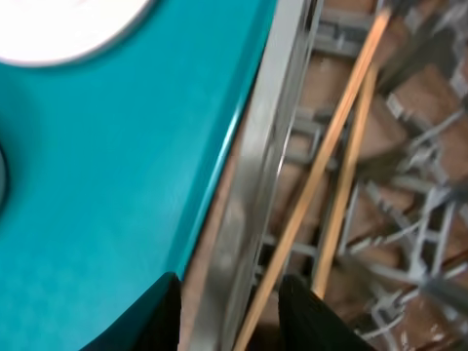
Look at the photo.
Which direction, left or right, aligns the end effector with the plate located at x=30, y=33?
left

how far left or right do the fingers have to go to be in line with the wooden chopstick located at x=362, y=64
In m, please. Leave out the unit. Count right as positive.
0.078

How far does the arm still need to advance before the fingertips are even with the wooden chopstick located at x=362, y=64 in m? Leave out the unit.
0.125

